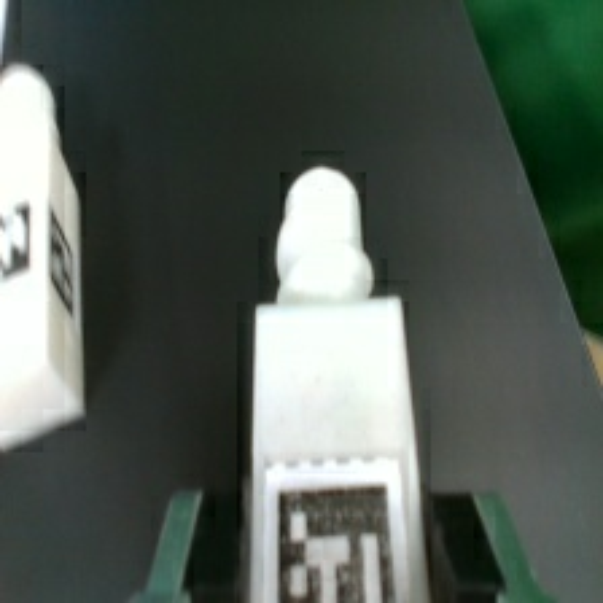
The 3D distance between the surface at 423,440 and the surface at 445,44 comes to 0.13 metres.
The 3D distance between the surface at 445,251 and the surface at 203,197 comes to 0.11 metres.
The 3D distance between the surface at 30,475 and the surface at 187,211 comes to 0.08 metres.
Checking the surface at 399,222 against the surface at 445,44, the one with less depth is the surface at 399,222.
